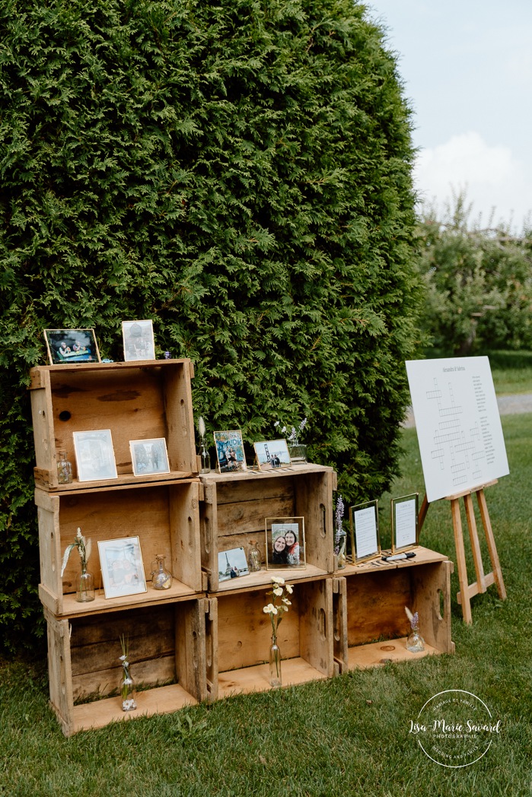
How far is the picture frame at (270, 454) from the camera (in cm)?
349.2
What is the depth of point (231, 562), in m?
3.36
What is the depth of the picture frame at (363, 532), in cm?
370.7
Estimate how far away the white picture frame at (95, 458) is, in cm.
303.7
